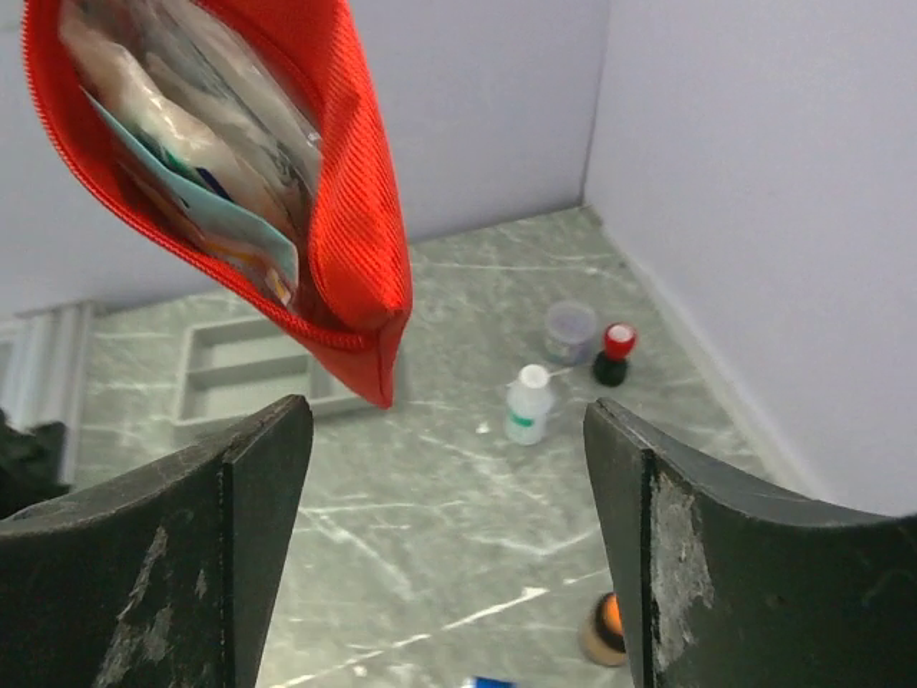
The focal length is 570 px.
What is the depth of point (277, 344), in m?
0.707
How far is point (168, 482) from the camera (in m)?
0.084
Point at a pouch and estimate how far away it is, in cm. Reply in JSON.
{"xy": [354, 297], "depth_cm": 12.3}
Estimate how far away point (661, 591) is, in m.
0.095
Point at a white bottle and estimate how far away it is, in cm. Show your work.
Position in the image: (530, 400)
Edge pixels: (507, 399), (549, 410)
Size in the image = √((549 − 507)² + (410 − 399)²) = 43 px
Real size ≈ 4.3 cm
Distance = focal length × real size / size in the image = 570 × 4.3 / 43 = 57.0 cm
